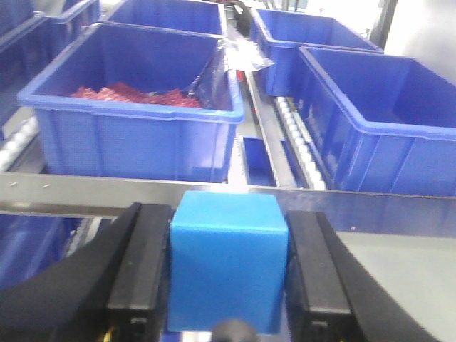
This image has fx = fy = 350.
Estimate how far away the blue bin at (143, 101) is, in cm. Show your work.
Physical size ≈ 34.5 cm
Opposite edges: (19, 95), (242, 107)
Size in pixels = sqrt((242 - 19)^2 + (107 - 95)^2) = 223 px
Depth = focal length * physical size / size in pixels = 350 * 34.5 / 223 = 54.1 cm
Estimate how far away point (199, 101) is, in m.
0.876
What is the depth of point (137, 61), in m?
0.955
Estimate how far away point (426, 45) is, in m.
1.134
